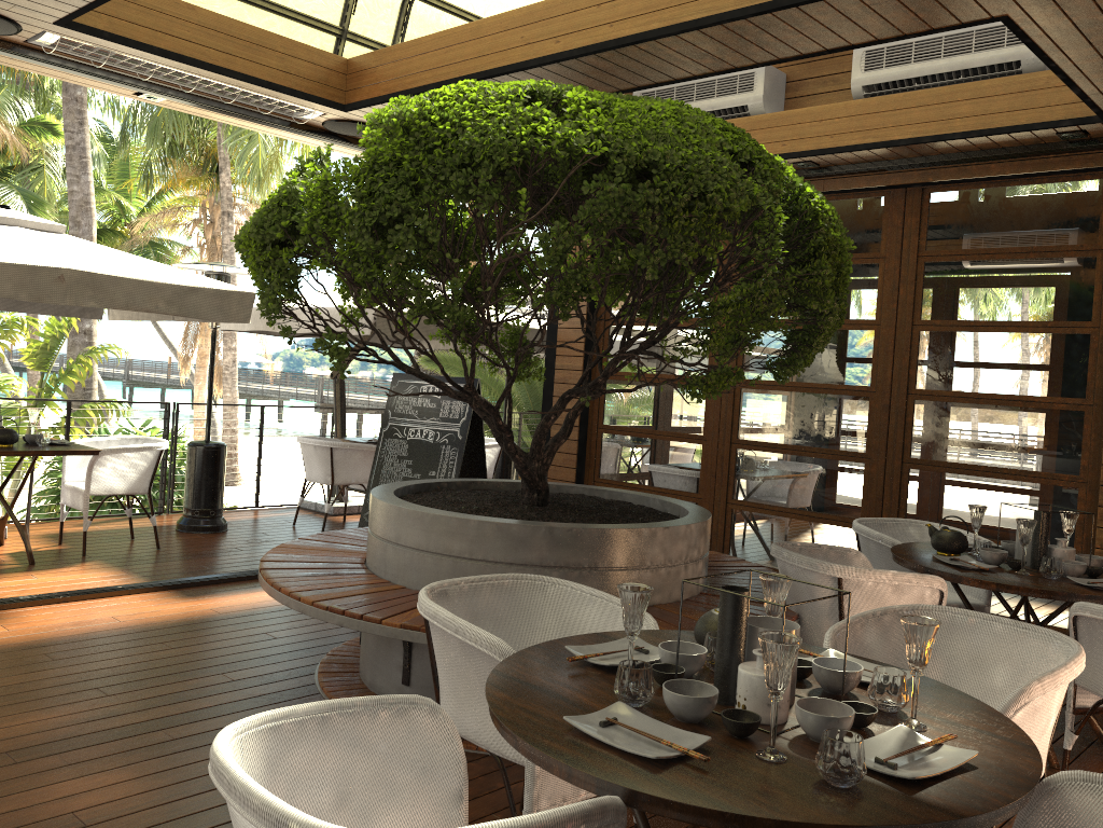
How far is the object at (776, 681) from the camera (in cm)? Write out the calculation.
Endpoints: (781, 629), (777, 763)
Actual size ≈ 25.2 cm
Apparent size = √((781 − 777)² + (763 − 629)²) = 134 px
Focal length ≈ 960 px
Depth = focal length × actual size / apparent size = 960 × 25.2 / 134 = 180.5 cm
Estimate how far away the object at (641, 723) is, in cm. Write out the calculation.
Endpoints: (564, 717), (710, 739)
Actual size ≈ 28.2 cm
Apparent size = √((710 − 564)² + (739 − 717)²) = 148 px
Depth = focal length × actual size / apparent size = 960 × 28.2 / 148 = 182.9 cm
